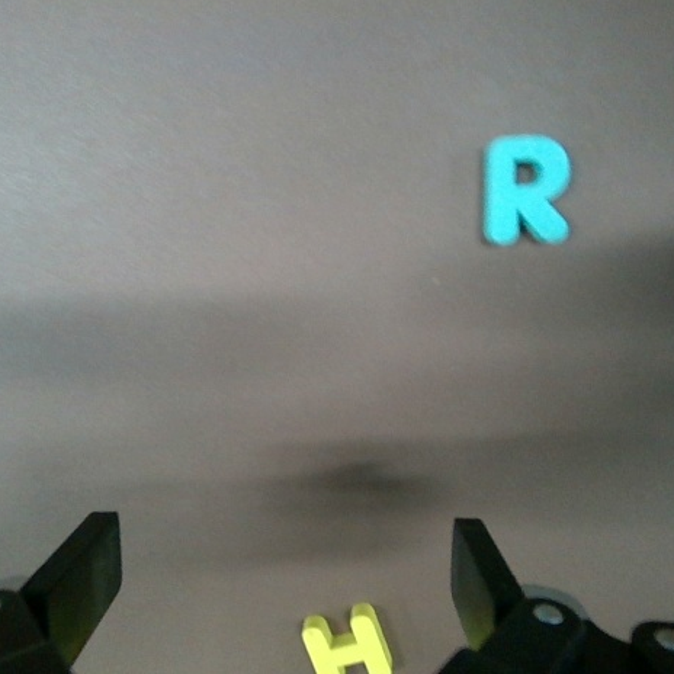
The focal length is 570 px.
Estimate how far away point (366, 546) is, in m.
0.220
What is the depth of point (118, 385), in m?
0.214
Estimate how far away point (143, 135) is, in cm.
19.5
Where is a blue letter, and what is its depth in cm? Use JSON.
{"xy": [516, 202], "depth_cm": 18.4}
